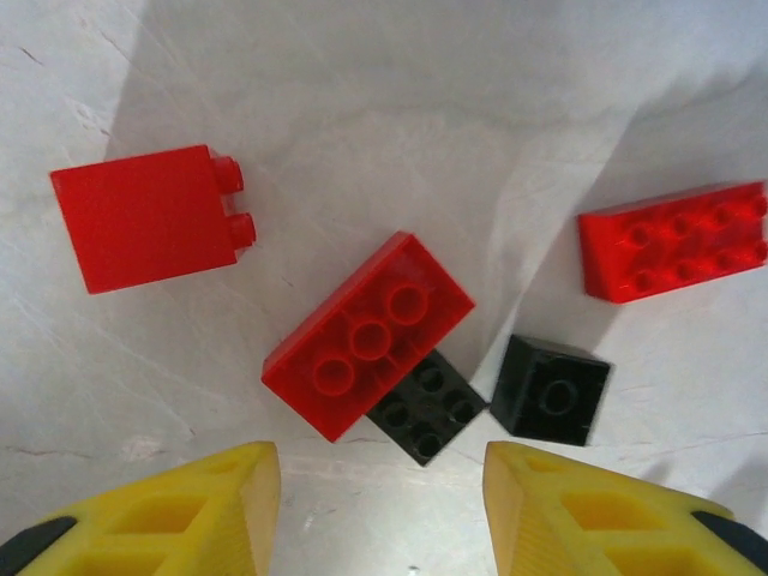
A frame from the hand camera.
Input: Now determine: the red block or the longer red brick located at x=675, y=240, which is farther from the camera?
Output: The longer red brick.
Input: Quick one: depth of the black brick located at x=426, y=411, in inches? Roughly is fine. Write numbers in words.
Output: Six inches.
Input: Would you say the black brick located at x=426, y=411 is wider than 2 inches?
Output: Nope.
